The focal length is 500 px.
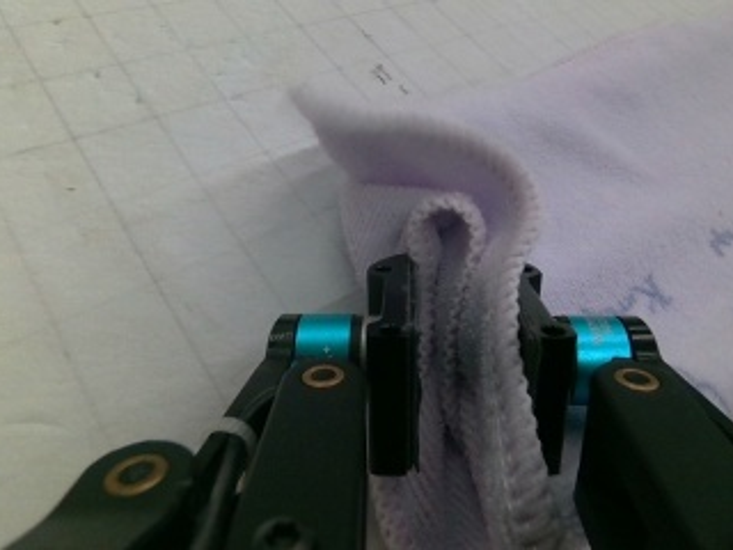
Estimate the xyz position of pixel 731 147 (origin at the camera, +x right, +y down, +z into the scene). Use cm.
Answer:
(13.4, -4.7, 17.2)

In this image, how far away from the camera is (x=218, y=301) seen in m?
0.110

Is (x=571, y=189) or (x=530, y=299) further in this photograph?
(x=571, y=189)

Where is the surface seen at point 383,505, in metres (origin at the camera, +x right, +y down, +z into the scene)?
(0.003, 0.037, 0.080)

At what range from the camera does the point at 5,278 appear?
0.344 ft

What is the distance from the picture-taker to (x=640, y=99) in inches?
6.76

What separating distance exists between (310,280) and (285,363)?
0.127 ft

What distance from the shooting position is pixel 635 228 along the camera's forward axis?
135mm

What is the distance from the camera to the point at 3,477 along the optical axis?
3.39 inches

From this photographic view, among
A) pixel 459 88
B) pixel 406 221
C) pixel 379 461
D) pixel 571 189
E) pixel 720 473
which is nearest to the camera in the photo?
pixel 720 473

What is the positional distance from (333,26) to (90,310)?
0.125 meters

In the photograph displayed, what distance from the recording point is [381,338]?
7.4 cm

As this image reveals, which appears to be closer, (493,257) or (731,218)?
(493,257)

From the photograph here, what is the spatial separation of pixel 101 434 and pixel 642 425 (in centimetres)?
8.8

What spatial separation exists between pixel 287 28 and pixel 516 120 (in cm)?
8.2

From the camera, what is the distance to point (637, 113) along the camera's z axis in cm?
16.9

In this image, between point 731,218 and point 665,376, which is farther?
point 731,218

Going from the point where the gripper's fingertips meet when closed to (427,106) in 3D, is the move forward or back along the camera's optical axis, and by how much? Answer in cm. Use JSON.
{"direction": "forward", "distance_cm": 4.2}

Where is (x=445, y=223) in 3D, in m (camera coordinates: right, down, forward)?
(0.017, -0.011, 0.102)

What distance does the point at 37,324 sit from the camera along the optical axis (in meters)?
0.101

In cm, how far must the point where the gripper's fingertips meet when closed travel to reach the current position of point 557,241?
3.6

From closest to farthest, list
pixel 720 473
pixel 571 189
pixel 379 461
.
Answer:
pixel 720 473 → pixel 379 461 → pixel 571 189

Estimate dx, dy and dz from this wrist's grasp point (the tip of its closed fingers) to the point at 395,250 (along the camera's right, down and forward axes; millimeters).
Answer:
(-12, -12, -10)

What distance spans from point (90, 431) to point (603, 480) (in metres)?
0.086

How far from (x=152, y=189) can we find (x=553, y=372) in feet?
0.328

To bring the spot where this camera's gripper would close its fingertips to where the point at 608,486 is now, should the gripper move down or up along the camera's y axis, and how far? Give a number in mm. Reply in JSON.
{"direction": "down", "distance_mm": 22}

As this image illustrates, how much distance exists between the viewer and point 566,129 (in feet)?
0.512
